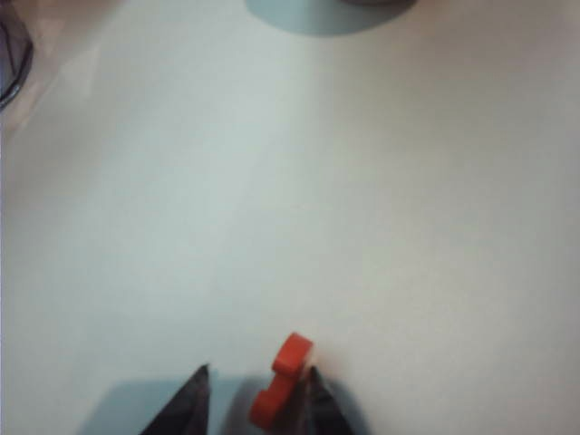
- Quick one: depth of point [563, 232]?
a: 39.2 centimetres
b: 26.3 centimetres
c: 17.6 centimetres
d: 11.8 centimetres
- d
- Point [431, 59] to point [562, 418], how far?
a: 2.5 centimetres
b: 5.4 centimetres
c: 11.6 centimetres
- c
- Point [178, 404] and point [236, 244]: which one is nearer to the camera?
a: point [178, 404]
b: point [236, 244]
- a
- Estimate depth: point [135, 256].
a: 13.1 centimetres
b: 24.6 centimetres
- a
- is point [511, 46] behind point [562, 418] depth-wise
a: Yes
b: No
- a
